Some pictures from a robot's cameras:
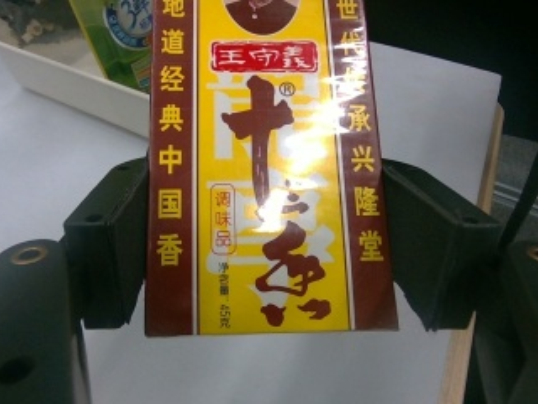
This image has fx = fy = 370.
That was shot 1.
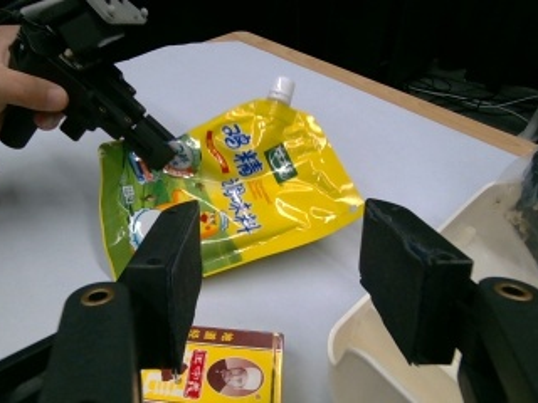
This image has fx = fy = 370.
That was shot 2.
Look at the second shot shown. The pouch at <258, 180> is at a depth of 31.3 centimetres.
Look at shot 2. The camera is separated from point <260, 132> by 31.0 centimetres.
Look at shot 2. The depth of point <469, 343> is 7.1 centimetres.
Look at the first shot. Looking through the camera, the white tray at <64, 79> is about 24.8 centimetres away.
